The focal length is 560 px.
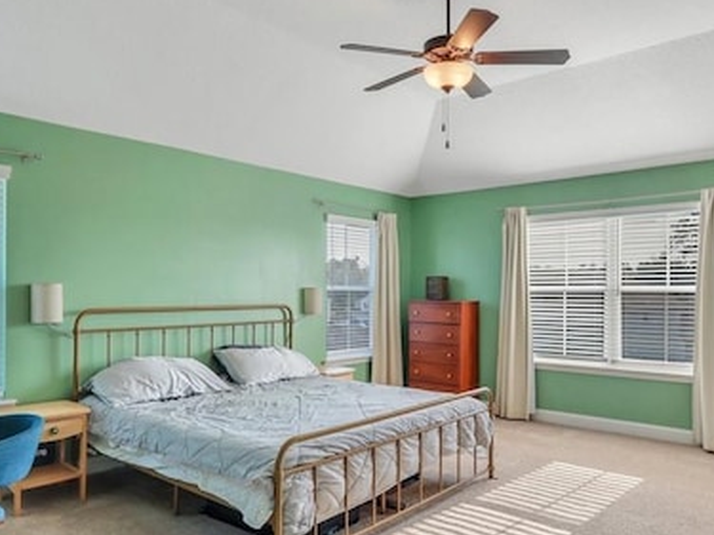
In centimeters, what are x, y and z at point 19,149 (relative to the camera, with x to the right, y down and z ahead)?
(-239, -83, 411)

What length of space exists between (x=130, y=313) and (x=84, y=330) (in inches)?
15.2

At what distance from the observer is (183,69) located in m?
4.28

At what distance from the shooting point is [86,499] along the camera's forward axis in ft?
12.7

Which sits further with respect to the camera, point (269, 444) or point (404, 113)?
point (404, 113)

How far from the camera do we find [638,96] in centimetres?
479

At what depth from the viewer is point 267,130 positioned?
521 cm

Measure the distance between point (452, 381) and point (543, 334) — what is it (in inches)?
45.8

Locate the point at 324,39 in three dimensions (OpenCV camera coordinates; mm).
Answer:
(-234, -1645, 4227)

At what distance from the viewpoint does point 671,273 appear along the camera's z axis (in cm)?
547

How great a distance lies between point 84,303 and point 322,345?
2.60 metres

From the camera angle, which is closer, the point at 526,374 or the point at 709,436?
the point at 709,436

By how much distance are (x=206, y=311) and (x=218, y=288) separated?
0.25 metres

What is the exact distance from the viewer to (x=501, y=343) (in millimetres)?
6372

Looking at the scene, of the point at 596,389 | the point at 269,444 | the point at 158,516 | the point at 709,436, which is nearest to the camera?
the point at 269,444

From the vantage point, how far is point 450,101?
5688 mm

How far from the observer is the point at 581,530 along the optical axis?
10.8ft

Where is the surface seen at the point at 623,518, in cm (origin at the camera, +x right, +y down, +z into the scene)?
(170, 161, 348)

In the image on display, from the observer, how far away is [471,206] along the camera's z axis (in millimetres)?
6900

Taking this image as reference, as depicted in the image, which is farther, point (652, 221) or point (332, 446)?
point (652, 221)

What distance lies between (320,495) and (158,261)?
9.08 ft

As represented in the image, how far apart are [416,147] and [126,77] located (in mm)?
3183

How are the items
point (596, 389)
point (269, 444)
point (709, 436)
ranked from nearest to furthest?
point (269, 444) → point (709, 436) → point (596, 389)
